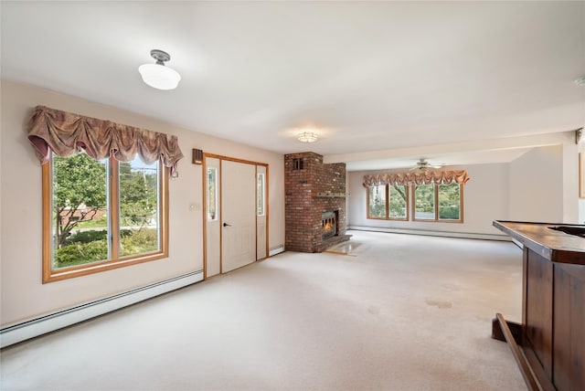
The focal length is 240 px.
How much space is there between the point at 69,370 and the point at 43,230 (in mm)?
1354

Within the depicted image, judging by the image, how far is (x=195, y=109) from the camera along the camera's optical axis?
292cm

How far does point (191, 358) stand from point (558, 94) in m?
4.41

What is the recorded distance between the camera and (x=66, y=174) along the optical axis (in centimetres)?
260

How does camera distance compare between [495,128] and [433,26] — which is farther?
[495,128]

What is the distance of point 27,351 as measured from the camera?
211 cm

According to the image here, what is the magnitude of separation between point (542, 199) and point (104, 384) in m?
7.82

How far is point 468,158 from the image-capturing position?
22.1ft

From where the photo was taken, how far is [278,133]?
3.99 m

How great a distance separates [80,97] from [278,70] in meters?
2.24

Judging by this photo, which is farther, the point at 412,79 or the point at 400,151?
the point at 400,151

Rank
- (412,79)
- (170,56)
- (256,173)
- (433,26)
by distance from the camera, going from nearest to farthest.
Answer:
(433,26), (170,56), (412,79), (256,173)

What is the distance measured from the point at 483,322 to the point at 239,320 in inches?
104

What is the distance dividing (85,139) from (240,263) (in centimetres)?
312

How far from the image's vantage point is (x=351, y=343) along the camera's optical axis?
2217mm

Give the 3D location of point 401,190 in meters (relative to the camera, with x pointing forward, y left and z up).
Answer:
(9.10, -4.17, 0.19)

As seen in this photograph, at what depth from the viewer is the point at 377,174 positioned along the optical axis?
364 inches

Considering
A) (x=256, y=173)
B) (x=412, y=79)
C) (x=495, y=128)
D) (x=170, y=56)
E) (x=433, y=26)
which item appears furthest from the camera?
(x=256, y=173)

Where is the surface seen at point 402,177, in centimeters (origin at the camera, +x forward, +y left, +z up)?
(864, -399, 65)

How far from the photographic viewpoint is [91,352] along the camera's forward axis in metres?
2.09

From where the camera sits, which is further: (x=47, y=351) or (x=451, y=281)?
(x=451, y=281)

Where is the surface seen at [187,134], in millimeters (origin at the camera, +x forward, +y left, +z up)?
(3734, 1640, 952)

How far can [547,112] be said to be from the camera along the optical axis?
3.04 metres
